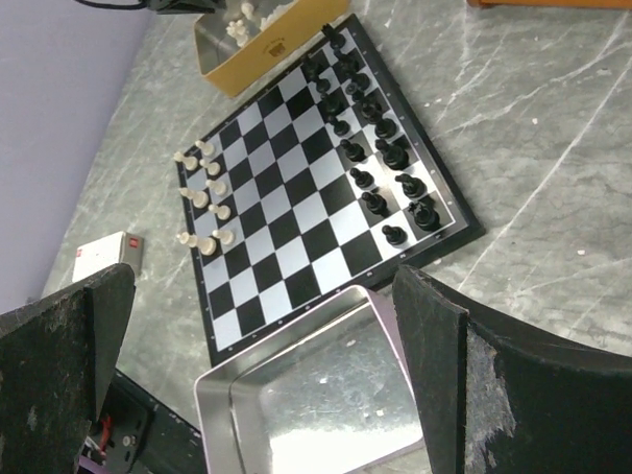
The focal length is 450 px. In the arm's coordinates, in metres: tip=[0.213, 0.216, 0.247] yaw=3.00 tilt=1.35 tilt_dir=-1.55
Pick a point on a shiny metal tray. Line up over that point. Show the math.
Shiny metal tray: at (306, 403)
Going straight down, the gripper lands at: (469, 357)
Offset right in the image ≈ -0.141 m
Offset up in the image ≈ -0.027 m
Image right, in the arm's axes = (cos(yaw), sin(yaw)) = (cos(3.00), sin(3.00)) = (-0.990, 0.141)
Image up, in the arm's axes = (-sin(yaw), cos(yaw)) = (-0.141, -0.990)
Move = offset right × image right + offset up × image up = -0.141 × (-0.990, 0.141) + (-0.027) × (-0.141, -0.990) = (0.143, 0.007) m
Goal = tip + move = (0.213, 0.216) + (0.143, 0.007) = (0.356, 0.223) m
Distance to move = √(0.143² + 0.007²) = 0.143 m
Lined up to begin with (within 0.02 m)? 0.143 ≥ 0.02, so no
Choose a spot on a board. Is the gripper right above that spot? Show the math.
Board: at (309, 249)
Going straight down, the gripper lands at: (469, 357)
Offset right in the image ≈ -0.122 m
Offset up in the image ≈ 0.105 m
Image right, in the arm's axes = (cos(yaw), sin(yaw)) = (cos(3.00), sin(3.00)) = (-0.990, 0.141)
Image up, in the arm's axes = (-sin(yaw), cos(yaw)) = (-0.141, -0.990)
Move = offset right × image right + offset up × image up = -0.122 × (-0.990, 0.141) + 0.105 × (-0.141, -0.990) = (0.106, -0.121) m
Goal = tip + move = (0.213, 0.216) + (0.106, -0.121) = (0.319, 0.095) m
Distance to move = √(0.106² + (-0.121)²) = 0.161 m
Lined up (within 0.02 m)? 0.161 ≥ 0.02, so no
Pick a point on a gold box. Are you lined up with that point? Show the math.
Gold box: at (233, 66)
Going straight down, the gripper lands at: (469, 357)
Offset right in the image ≈ -0.203 m
Offset up in the image ≈ 0.347 m
Image right, in the arm's axes = (cos(yaw), sin(yaw)) = (cos(3.00), sin(3.00)) = (-0.990, 0.141)
Image up, in the arm's axes = (-sin(yaw), cos(yaw)) = (-0.141, -0.990)
Move = offset right × image right + offset up × image up = -0.203 × (-0.990, 0.141) + 0.347 × (-0.141, -0.990) = (0.152, -0.372) m
Goal = tip + move = (0.213, 0.216) + (0.152, -0.372) = (0.365, -0.156) m
Distance to move = √(0.152² + (-0.372)²) = 0.402 m
Lined up (within 0.02 m)? 0.402 ≥ 0.02, so no
